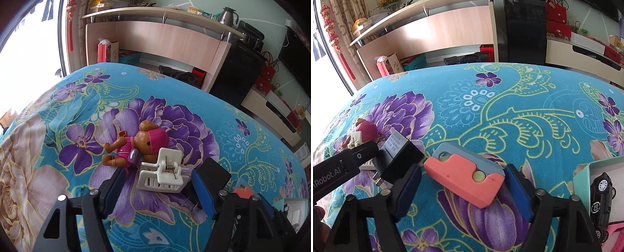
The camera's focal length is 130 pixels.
[request] What depth would a depth sensor at the camera report for the spot at 542,94 in metres? Digits only.
[reply] 0.173
[request] Is the gap between the camera and the spot at 382,108 smaller than 0.5 meters?
[reply] yep
[request] Quick sanity check: the spot at 465,34 more than 2 meters out from the camera?
[reply] nope
[request] So how far away from us is the spot at 389,180 in this picture in metres? Digits only.
[reply] 0.109
[request] How far does the spot at 530,33 lie from the point of view of this shot in metres? Digits only.
[reply] 0.763
[request] distance camera the spot at 554,225
(Unit: metres) Digits only.
[reply] 0.073
[request] What distance is the spot at 523,115 from the camera at in metres? Digits only.
[reply] 0.155
[request] I'm wondering how far the spot at 542,94 is from the spot at 530,33. (Unit: metres) Digits only.
[reply] 0.977
